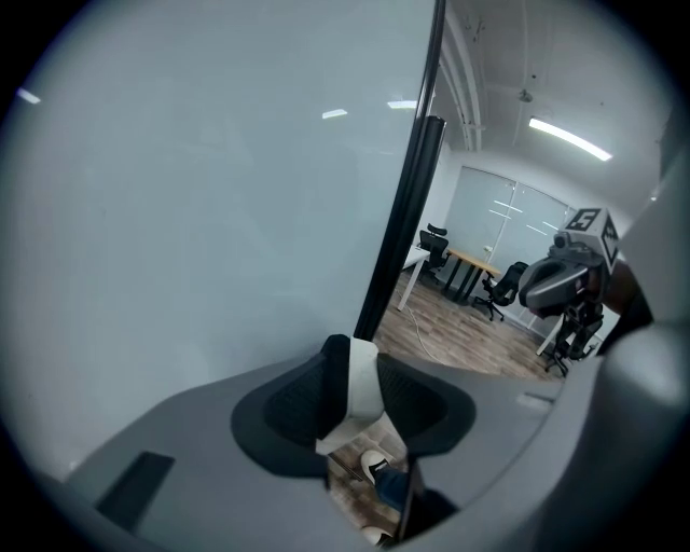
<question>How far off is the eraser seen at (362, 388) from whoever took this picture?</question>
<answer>0.09 m</answer>
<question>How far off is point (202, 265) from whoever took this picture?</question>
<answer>0.05 m</answer>
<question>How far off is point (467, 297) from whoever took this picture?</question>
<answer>2.57 m</answer>
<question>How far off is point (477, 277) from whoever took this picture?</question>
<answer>2.40 m</answer>
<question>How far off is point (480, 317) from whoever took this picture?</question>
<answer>2.16 m</answer>
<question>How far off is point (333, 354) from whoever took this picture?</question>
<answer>0.10 m</answer>
